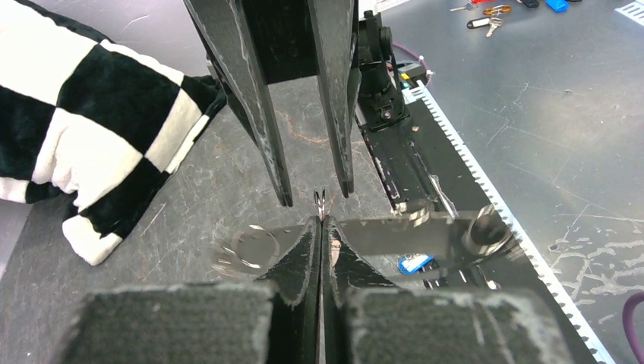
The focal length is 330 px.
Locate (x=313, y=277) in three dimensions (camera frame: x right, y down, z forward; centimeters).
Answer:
(-0.4, 2.4, 8.5)

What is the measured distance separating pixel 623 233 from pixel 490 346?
44.8cm

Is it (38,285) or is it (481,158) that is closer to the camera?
(481,158)

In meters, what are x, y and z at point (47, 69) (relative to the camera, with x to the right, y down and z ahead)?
(-0.430, -0.175, 0.500)

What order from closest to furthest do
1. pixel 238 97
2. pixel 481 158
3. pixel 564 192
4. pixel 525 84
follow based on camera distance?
pixel 238 97
pixel 564 192
pixel 481 158
pixel 525 84

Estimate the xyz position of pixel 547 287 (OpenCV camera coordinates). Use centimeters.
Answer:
(23.4, 11.0, 34.4)

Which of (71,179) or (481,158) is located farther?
(71,179)

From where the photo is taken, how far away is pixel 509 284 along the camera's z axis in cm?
35.6

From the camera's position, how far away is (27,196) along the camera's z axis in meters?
0.54

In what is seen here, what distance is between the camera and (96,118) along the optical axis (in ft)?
1.68

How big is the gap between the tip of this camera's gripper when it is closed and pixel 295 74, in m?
0.08

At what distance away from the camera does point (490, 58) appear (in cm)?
56.1

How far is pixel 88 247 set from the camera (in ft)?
1.76

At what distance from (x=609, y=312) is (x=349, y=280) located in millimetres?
373

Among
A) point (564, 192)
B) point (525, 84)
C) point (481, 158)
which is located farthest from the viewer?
point (525, 84)

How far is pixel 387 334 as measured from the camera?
31mm

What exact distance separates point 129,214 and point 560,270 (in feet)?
2.07

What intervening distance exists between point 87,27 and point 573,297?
2.830ft

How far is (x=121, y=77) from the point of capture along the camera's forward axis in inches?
21.84

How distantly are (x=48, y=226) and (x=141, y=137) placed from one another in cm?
29.8

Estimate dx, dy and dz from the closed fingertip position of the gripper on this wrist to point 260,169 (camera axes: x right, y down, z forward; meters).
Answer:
(-0.112, -0.042, 0.417)

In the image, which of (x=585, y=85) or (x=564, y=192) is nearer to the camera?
(x=564, y=192)

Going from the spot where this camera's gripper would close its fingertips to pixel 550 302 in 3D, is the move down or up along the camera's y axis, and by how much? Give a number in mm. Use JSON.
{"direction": "down", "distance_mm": 105}

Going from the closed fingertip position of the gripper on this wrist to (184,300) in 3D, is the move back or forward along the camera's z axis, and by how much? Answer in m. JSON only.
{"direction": "back", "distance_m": 0.116}

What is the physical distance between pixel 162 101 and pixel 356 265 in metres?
0.61

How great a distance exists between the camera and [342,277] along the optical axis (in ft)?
0.27

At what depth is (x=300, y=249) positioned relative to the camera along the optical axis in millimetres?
107
